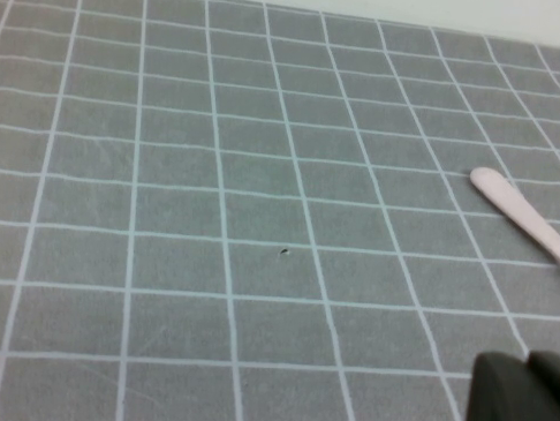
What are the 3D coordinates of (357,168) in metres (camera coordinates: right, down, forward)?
(0.048, -0.026, 0.433)

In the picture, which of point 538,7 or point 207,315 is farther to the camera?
point 538,7

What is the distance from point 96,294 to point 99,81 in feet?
0.570

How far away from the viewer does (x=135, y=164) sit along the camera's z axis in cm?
38.9

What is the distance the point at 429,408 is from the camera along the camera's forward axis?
12.40 inches

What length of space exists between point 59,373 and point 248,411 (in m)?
0.080

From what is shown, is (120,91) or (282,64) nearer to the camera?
(120,91)

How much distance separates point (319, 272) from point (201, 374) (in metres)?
0.090

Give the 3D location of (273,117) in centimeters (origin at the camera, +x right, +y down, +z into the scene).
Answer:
(-0.4, -6.1, 45.4)

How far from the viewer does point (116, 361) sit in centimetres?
29.4

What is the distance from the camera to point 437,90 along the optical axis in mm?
527

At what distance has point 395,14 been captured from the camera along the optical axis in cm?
59.0

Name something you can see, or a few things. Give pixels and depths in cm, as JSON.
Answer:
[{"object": "pale cutlery handle", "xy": [545, 235], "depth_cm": 41.8}]

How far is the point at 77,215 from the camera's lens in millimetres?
350

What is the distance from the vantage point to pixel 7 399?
27.1 cm

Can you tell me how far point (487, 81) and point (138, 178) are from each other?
0.305 m

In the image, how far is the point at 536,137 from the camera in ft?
1.664

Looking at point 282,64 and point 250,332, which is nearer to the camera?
point 250,332
